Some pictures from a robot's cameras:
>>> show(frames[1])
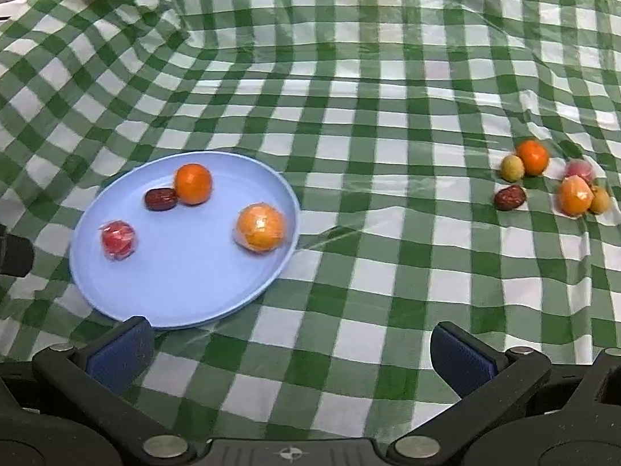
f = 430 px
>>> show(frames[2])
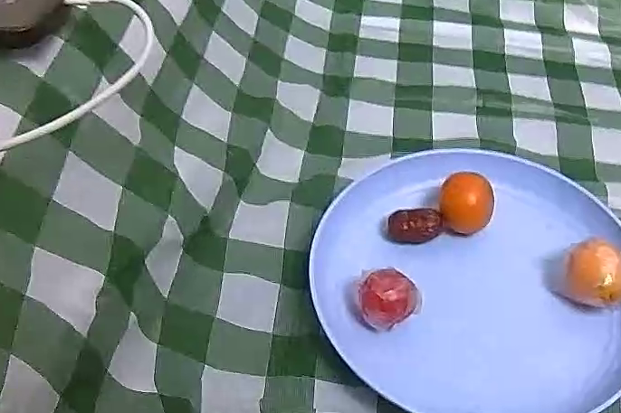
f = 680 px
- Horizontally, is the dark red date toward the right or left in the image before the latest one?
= left
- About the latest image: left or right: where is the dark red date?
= right
